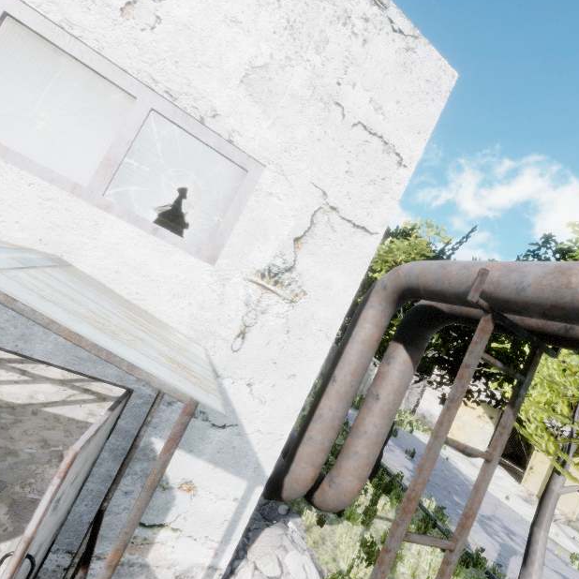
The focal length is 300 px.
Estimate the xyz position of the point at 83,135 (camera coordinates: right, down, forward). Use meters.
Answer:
(-9.60, -7.20, 14.02)

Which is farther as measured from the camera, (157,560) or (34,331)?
(157,560)

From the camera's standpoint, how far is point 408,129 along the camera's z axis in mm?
4162

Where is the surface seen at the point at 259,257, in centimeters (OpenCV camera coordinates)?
(-36, -39, 360)

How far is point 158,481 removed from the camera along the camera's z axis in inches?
76.0

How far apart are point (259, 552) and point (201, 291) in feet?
13.2

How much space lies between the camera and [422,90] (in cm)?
418

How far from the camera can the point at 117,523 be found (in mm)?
3333

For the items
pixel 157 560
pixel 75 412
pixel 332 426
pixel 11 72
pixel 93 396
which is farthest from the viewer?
pixel 11 72

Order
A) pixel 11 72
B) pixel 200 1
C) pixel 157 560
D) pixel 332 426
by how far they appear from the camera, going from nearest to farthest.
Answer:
pixel 200 1 < pixel 157 560 < pixel 332 426 < pixel 11 72

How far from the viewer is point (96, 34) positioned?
2850 mm

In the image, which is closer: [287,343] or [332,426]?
[287,343]

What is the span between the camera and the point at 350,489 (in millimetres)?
4975

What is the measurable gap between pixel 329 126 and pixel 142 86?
2.11 metres

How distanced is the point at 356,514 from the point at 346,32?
359 inches

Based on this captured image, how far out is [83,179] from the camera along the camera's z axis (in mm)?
7940

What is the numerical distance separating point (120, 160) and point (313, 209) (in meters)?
2.17

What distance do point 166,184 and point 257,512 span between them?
1506 cm

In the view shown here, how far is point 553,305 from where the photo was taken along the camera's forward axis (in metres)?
2.69

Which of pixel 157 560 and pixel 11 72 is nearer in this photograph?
pixel 157 560

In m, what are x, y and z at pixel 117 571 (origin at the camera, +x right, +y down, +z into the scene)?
(-1.93, 3.16, 3.38)

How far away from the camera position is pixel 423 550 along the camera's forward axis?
277 inches

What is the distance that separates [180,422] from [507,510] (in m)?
19.0
